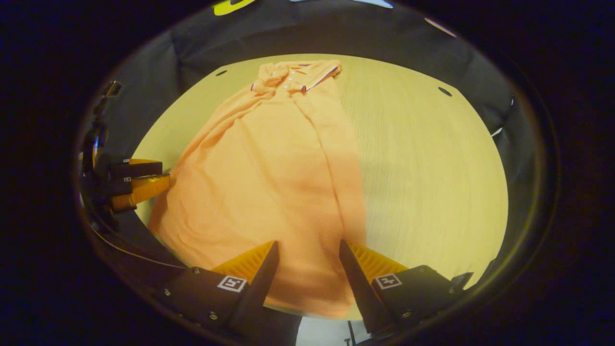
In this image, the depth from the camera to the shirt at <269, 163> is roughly 175 mm.
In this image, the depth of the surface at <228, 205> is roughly 158 mm.
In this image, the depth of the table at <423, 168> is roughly 158 mm.
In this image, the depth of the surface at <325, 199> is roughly 153 mm.
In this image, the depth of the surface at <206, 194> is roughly 166 mm.
